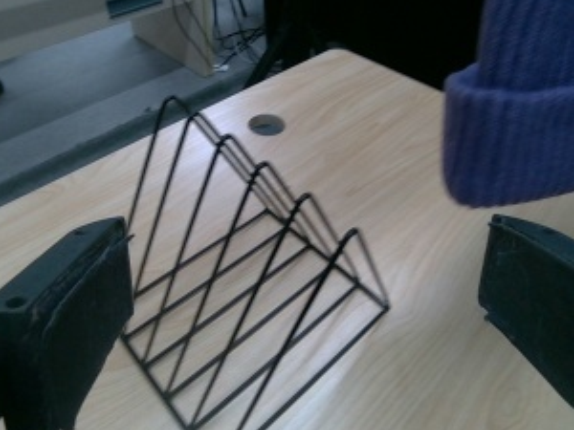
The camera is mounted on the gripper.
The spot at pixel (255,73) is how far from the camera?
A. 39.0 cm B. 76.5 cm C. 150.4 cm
C
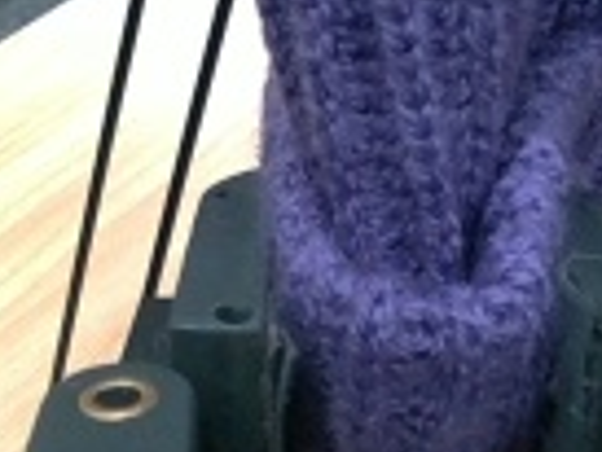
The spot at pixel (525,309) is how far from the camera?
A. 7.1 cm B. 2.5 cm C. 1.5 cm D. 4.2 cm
A
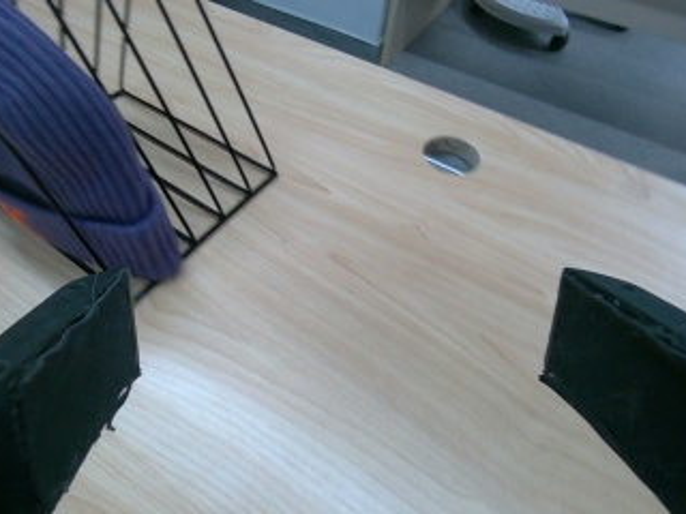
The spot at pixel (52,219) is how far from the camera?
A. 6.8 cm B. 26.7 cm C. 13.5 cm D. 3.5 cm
B
